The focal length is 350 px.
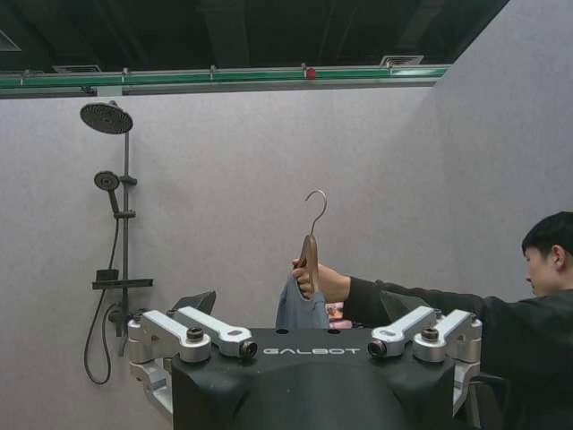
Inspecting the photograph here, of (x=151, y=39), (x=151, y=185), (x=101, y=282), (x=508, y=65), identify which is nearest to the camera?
(x=508, y=65)

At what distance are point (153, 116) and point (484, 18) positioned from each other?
4.030 meters

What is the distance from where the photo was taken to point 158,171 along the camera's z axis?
6.398 ft

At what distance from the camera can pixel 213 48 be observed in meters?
3.836

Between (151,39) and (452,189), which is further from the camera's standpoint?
(151,39)

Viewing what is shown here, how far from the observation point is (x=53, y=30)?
3.611 metres

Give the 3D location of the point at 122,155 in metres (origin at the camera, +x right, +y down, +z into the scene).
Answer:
(-0.899, -0.343, 1.952)

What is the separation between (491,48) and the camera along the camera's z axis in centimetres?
159.5

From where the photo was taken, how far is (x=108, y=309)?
1781mm

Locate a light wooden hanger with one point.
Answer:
[311,252]

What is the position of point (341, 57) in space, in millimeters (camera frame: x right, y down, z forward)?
(836, -2258, 4955)

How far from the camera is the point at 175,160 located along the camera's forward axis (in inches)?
77.37

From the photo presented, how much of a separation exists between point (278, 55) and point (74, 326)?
429.8 centimetres

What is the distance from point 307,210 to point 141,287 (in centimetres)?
96.5

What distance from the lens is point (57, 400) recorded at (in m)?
1.725

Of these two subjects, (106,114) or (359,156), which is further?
(359,156)

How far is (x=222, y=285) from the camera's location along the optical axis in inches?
73.48

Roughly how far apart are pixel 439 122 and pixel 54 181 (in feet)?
7.294
